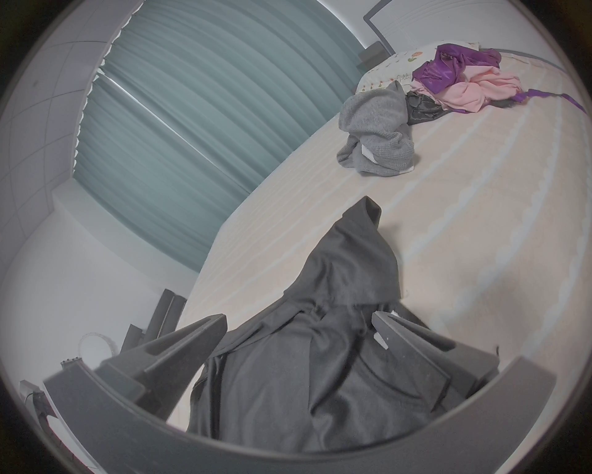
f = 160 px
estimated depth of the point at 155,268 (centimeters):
174.9
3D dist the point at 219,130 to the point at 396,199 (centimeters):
150.2
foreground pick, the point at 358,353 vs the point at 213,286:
point at 358,353
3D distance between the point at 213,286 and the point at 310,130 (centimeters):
134.7
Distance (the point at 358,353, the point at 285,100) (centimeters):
152.5
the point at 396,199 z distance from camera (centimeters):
20.6
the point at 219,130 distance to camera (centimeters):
113.7
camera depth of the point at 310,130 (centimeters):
120.8
